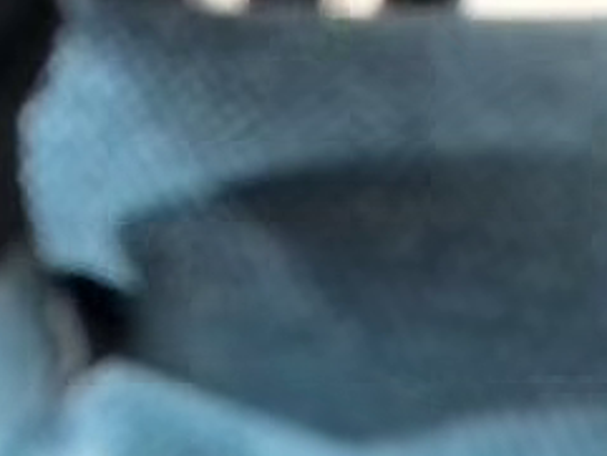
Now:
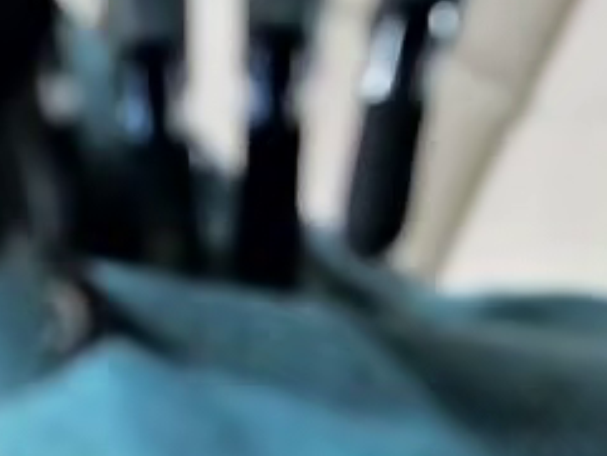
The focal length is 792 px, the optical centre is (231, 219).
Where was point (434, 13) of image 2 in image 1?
on the gripper
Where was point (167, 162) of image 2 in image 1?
moved
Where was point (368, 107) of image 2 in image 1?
moved
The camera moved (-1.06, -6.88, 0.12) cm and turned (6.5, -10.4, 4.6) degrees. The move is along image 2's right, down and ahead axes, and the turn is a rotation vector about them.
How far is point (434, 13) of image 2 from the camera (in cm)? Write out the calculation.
Same point in image 1: it moves with the camera, so can't triangulate
Estimated depth ≈ 10.2 cm
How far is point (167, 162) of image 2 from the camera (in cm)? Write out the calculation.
Same point in image 1: it moved, so can't triangulate
Estimated depth ≈ 11.3 cm
